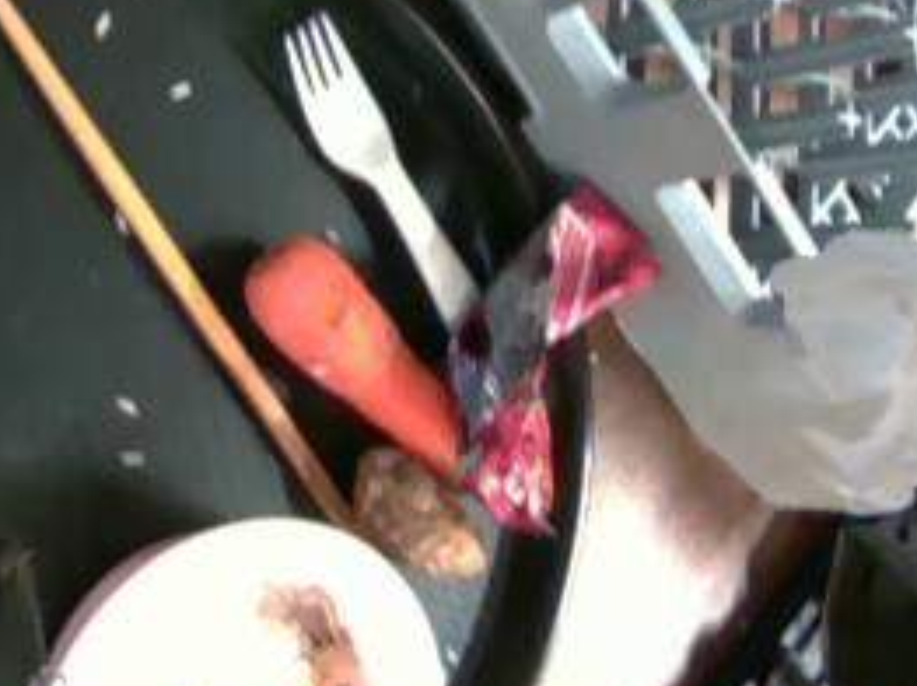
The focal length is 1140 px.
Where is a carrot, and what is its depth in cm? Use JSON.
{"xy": [323, 323], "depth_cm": 34.8}
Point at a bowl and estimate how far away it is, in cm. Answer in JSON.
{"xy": [138, 645], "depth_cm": 31.4}
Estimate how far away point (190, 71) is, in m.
0.362
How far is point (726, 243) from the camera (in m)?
0.397
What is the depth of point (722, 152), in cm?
35.6
